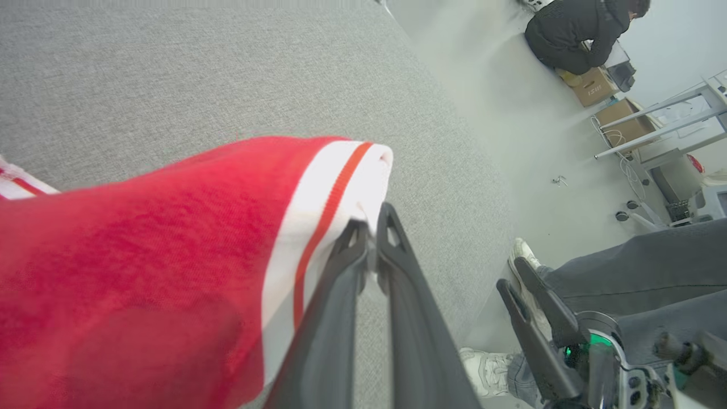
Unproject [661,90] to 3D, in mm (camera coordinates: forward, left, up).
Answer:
(2179, -2498, 886)

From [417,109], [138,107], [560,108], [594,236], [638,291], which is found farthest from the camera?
[560,108]

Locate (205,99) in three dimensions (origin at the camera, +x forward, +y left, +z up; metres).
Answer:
(0.197, 0.113, 0.069)

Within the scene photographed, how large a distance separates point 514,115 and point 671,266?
1.132 m

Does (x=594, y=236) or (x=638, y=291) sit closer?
(x=638, y=291)

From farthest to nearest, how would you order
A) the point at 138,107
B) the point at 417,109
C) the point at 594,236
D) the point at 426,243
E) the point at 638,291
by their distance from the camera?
1. the point at 594,236
2. the point at 638,291
3. the point at 417,109
4. the point at 426,243
5. the point at 138,107

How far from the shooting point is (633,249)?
66.3cm

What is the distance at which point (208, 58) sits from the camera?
8.33 inches

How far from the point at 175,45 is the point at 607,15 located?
2.436m

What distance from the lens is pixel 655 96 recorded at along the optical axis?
2.220 m

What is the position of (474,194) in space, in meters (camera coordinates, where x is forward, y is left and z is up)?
(0.355, -0.143, 0.002)

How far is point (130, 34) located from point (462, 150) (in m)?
0.354

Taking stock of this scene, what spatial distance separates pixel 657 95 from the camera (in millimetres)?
2211

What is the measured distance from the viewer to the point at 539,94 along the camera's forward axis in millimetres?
1821

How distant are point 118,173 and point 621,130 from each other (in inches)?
118.01

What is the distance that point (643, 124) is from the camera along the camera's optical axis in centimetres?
202.1

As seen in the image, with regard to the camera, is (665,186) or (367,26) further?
(665,186)

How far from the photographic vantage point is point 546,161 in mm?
1550

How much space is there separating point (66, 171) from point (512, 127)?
5.507ft

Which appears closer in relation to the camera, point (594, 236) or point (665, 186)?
point (594, 236)

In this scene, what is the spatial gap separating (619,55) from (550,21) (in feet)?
2.643

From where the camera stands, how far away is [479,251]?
1.069 feet

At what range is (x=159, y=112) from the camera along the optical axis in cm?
17.3
